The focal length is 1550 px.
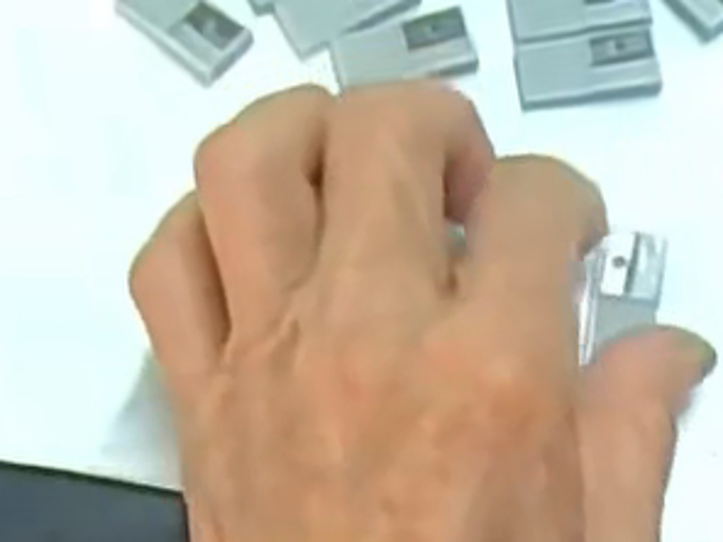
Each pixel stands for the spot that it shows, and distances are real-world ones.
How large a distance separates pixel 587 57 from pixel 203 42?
0.250ft

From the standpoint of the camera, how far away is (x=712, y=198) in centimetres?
29.3

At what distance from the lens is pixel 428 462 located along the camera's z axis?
20.8 centimetres

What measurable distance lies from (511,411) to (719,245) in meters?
0.094

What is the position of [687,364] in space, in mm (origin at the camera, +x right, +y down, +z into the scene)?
(56, 16, 262)

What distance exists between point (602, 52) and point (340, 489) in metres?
0.127

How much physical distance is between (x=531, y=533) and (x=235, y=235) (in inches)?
2.51

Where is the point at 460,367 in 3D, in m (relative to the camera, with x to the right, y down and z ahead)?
(0.013, 0.013, 0.211)

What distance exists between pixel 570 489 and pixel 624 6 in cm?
12.6

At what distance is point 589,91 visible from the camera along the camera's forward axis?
302mm

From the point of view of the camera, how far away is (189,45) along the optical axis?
1.014 ft

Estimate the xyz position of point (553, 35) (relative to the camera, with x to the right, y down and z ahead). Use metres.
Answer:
(0.038, -0.047, 0.307)

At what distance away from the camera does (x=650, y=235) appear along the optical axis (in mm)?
290

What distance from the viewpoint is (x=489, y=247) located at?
0.230 meters

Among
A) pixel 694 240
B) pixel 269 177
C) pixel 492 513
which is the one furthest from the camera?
pixel 694 240

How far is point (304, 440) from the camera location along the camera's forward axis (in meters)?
0.220

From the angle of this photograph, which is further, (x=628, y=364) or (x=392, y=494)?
(x=628, y=364)

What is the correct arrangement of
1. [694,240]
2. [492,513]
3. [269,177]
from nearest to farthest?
[492,513], [269,177], [694,240]

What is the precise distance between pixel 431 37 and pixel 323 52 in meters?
0.022

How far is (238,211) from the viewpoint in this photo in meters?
0.235

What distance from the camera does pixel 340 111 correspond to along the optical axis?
0.244m

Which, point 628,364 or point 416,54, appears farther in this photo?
point 416,54
